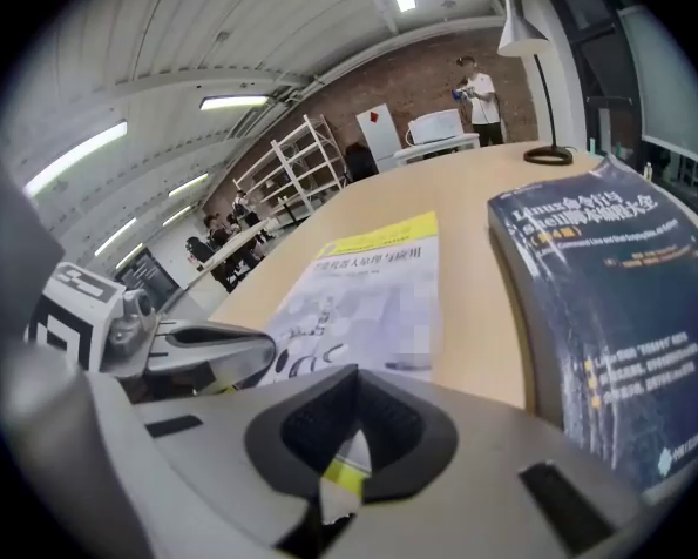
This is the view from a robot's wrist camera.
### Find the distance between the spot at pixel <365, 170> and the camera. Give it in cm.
About 329.9 cm.

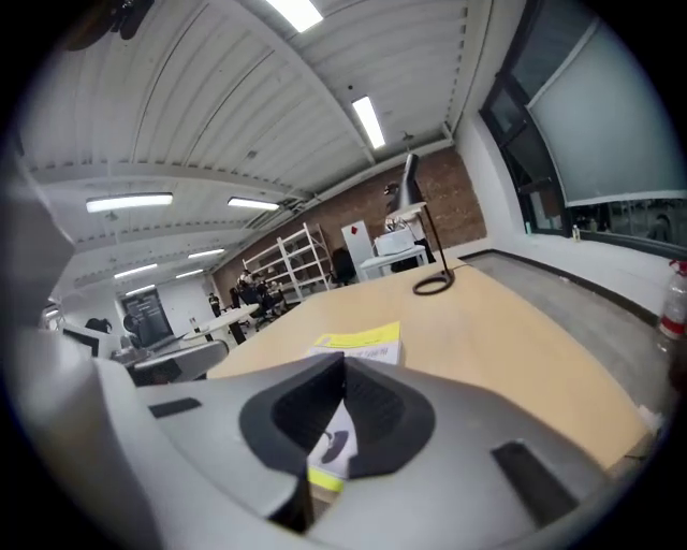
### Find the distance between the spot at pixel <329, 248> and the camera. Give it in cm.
About 452.5 cm.

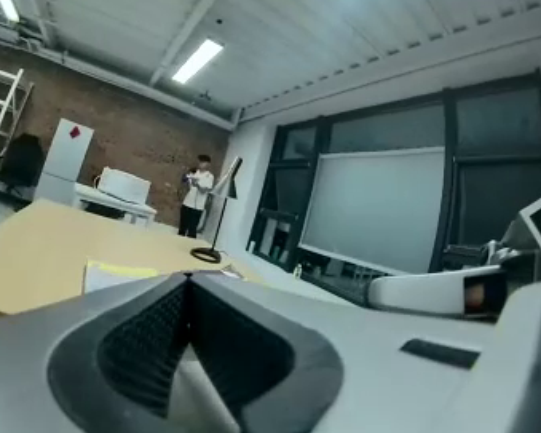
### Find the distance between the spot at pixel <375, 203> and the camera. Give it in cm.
About 276.2 cm.

